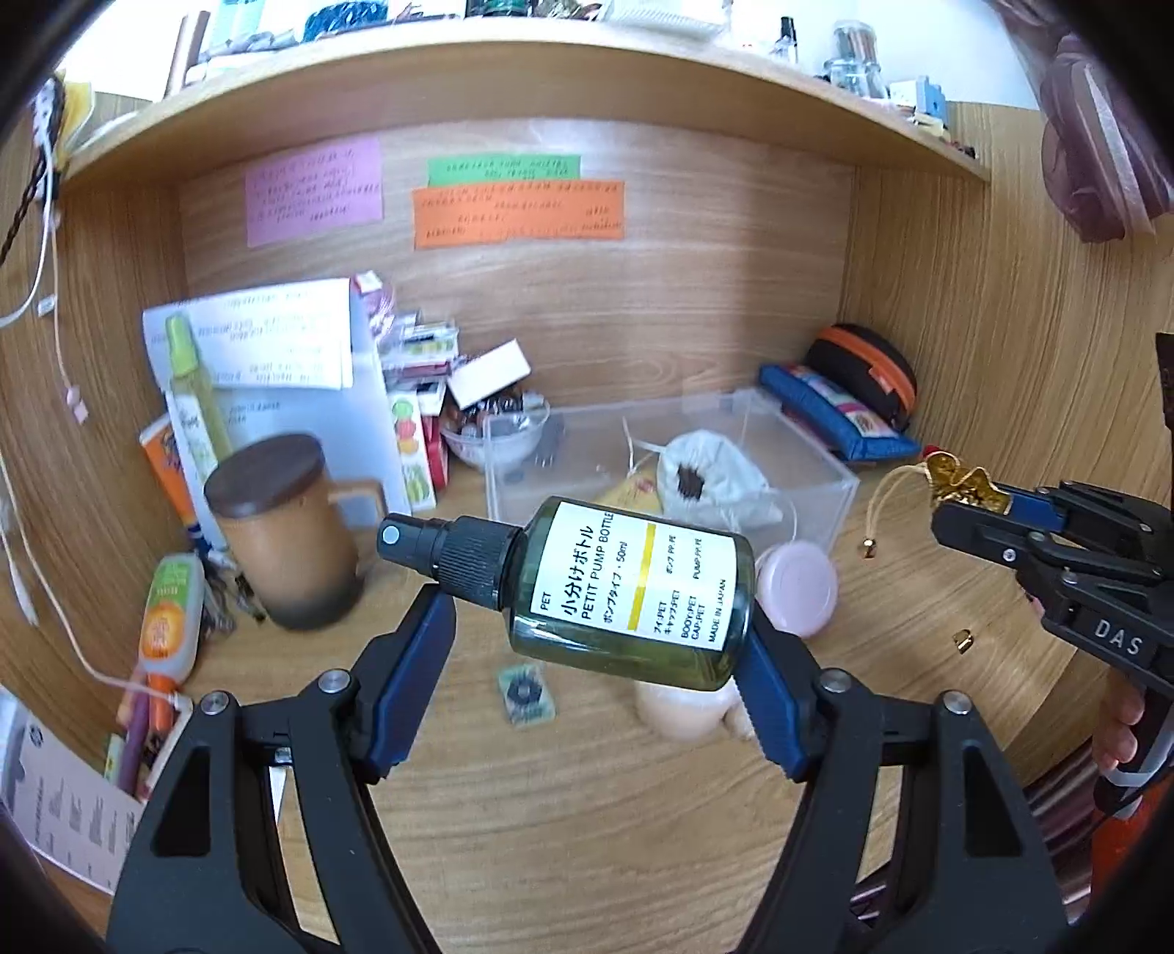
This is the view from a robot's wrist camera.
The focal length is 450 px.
Suppose this picture is shown in a mirrored, selfie-style preview. Does the bottle at (642, 597) appear on the left or right side of the brown mug at (275, 494)?
Answer: left
At a constant speed, which of the brown mug at (275, 494) or the bottle at (642, 597) would the camera reach later if heading straight for it?
Answer: the brown mug
To move the view from the bottle at (642, 597) over to the brown mug at (275, 494), should the camera pan left or right?
Answer: left
If the arm drove the camera straight at either of the brown mug at (275, 494) or the bottle at (642, 597) at the same speed, which would leave less time to stop before impact?
Answer: the bottle
